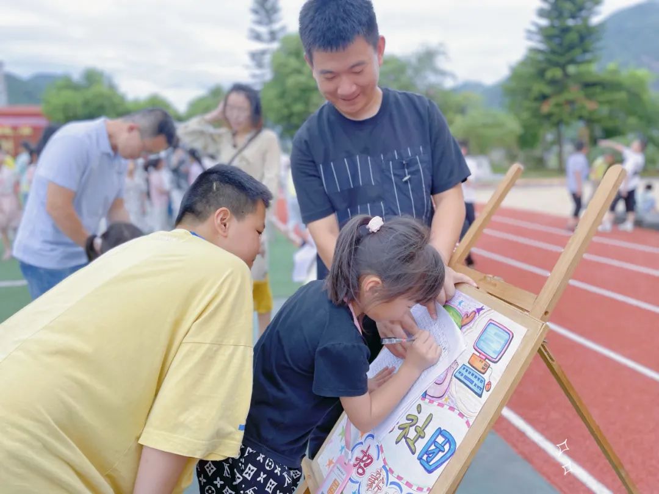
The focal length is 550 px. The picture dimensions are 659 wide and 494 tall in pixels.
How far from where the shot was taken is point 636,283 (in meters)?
6.44

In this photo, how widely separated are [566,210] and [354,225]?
14366mm

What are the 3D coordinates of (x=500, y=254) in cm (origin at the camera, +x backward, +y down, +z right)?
(-857, 11, 268)

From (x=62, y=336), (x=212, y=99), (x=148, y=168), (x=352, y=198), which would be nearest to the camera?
(x=62, y=336)

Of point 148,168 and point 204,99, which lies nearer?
point 148,168

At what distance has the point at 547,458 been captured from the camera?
2.72m

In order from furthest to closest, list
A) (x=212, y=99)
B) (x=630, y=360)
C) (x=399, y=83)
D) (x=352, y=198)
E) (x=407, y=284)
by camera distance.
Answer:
(x=212, y=99)
(x=399, y=83)
(x=630, y=360)
(x=352, y=198)
(x=407, y=284)

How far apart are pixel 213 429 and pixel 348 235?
0.59 m

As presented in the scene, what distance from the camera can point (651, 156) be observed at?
1273 inches

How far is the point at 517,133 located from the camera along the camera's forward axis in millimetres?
34531

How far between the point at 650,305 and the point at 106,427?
18.5ft

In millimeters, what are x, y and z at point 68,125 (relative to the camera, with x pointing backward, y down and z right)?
(-2945, -654, -1402)

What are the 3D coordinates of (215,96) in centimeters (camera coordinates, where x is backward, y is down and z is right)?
(-7156, -1965, -1494)

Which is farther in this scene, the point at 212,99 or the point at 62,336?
the point at 212,99

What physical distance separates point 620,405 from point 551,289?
7.60 ft

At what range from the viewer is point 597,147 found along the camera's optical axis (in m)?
33.1

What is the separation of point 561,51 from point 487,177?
11.8 metres

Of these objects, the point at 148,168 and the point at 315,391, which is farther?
the point at 148,168

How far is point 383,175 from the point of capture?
197 cm

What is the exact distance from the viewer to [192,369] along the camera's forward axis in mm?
1207

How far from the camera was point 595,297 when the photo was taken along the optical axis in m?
5.82

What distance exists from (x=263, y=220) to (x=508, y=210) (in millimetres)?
13738

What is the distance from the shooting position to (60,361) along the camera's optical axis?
113 centimetres
